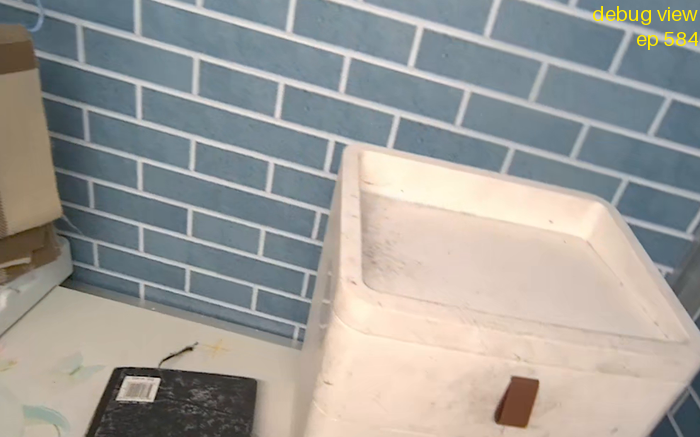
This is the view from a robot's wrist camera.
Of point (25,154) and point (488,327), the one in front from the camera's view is point (488,327).
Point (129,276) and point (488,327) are 53 cm apart.
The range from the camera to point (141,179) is 59 cm.
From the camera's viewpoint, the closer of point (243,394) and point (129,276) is point (243,394).
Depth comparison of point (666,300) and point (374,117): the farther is point (374,117).
